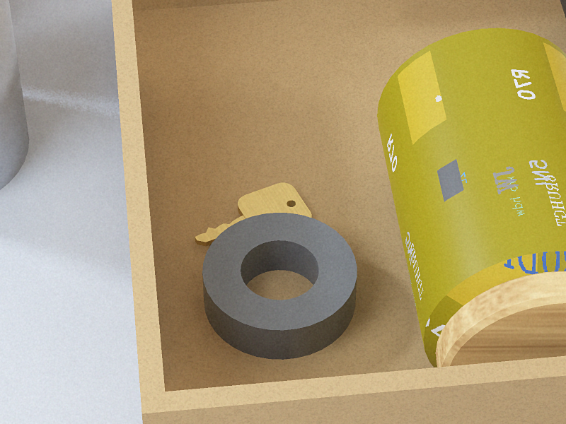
Is the point at column 293, row 88 more distant from the camera than 200 centimetres?
nope
Say the depth of the point at column 75, row 117. In centimeters, please.
83.9 centimetres
Check which of the point at column 490, row 205 and the point at column 227, row 157 is farther from the camera.
the point at column 227, row 157
From this vantage point, how far off is the point at column 443, row 88? In centimeters, please.
73.2 centimetres
